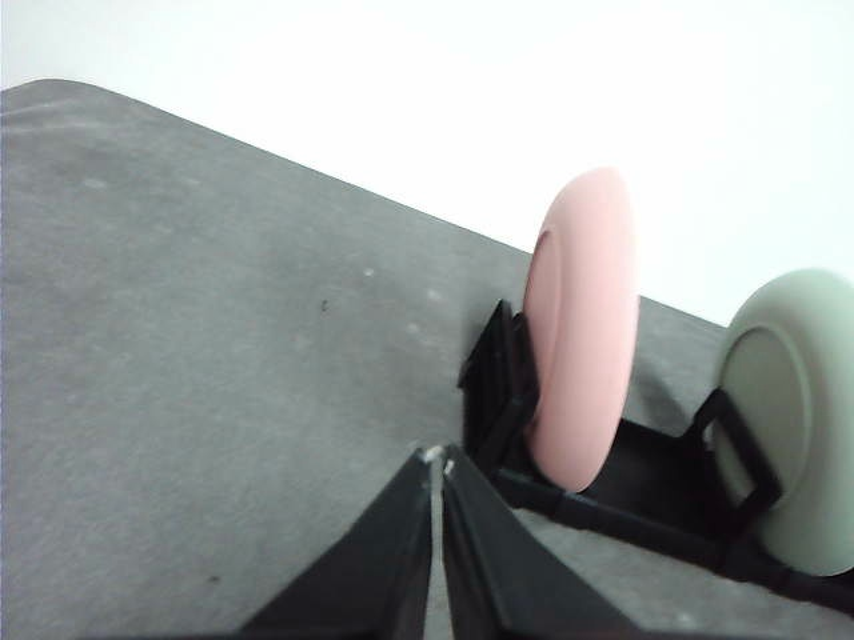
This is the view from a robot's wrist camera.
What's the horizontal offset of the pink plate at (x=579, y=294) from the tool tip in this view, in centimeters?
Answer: From here, 7.0 centimeters to the right.
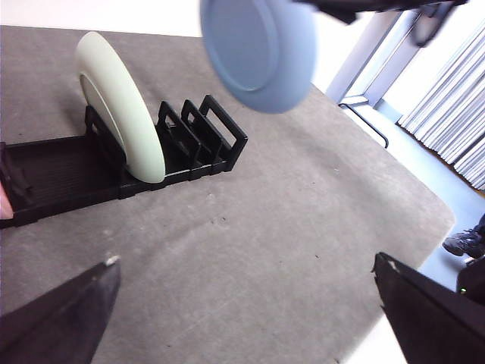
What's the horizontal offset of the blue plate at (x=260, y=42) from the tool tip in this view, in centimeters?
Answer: From here, 1.1 centimeters to the right.
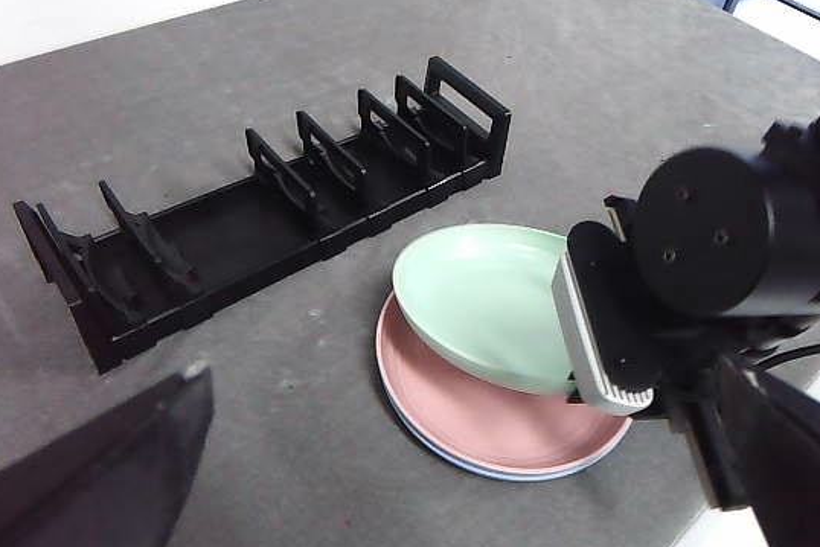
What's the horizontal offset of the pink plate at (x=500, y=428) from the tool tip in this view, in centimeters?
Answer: From here, 2.4 centimeters to the right.
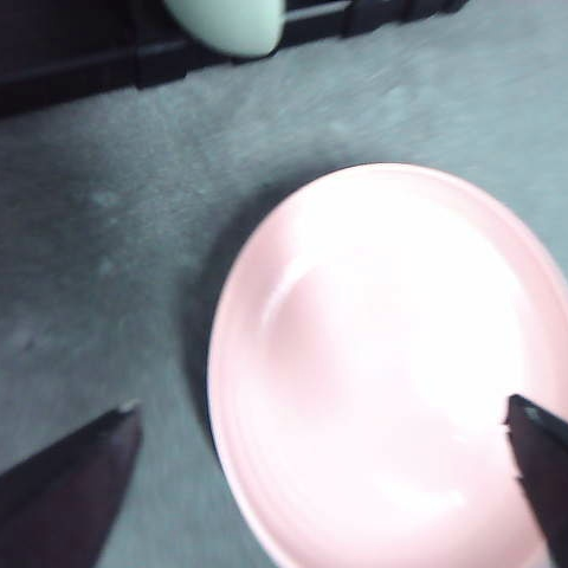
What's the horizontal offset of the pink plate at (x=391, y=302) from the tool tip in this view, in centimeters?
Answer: From here, 3.2 centimeters to the right.
